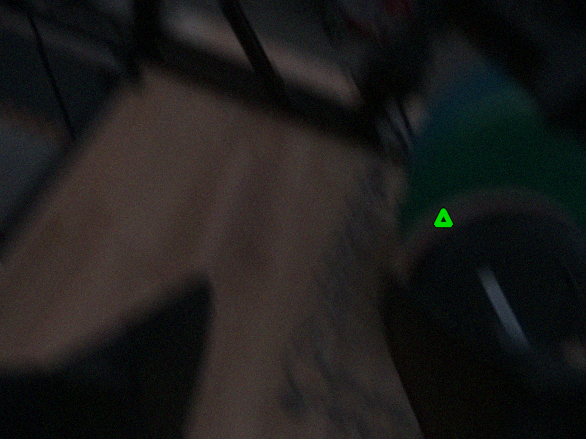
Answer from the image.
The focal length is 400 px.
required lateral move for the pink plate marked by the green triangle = right
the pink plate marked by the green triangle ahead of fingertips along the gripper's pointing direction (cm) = 27.5
